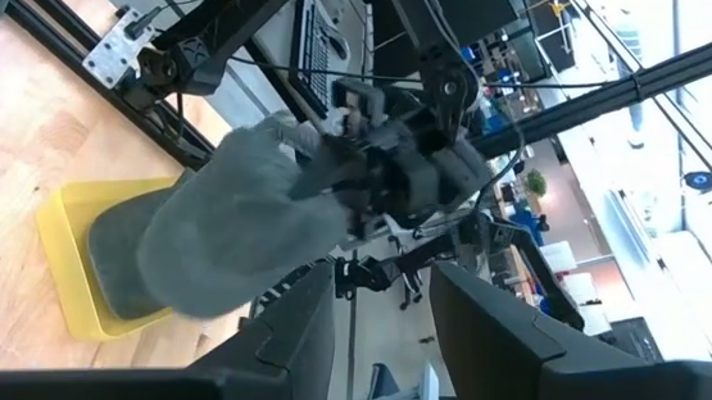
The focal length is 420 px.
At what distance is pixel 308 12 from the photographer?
1.268 meters

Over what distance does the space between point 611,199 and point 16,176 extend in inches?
214.71

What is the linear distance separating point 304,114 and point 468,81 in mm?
706

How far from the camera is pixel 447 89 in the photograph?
0.448 meters

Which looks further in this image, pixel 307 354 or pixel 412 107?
pixel 412 107

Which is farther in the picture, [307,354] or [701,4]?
[701,4]

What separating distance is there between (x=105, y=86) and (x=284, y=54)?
1.797 feet

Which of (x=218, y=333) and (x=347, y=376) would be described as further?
(x=347, y=376)

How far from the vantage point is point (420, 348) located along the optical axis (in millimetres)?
3654

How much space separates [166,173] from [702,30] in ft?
15.874

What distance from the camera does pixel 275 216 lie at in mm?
386

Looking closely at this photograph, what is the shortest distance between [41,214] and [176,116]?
0.300 meters

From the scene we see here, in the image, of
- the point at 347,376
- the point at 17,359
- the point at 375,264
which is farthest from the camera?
the point at 347,376

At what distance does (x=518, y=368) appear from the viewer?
63mm

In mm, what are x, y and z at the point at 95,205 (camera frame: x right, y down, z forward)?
(-335, 7, 517)

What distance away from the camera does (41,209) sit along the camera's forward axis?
1.524 feet

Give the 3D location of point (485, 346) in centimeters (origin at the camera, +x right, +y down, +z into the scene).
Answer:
(2.3, 2.6, 7.4)

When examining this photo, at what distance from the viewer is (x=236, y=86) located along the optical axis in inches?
93.65

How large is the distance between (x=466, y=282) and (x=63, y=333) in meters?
0.525

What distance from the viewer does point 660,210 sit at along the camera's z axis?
15.205 ft

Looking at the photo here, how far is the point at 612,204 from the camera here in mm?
4798

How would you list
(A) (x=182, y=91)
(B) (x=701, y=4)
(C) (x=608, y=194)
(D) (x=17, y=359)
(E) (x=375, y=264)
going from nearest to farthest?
1. (D) (x=17, y=359)
2. (A) (x=182, y=91)
3. (E) (x=375, y=264)
4. (B) (x=701, y=4)
5. (C) (x=608, y=194)

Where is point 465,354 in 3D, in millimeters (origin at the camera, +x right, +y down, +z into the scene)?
(22, 31, 84)
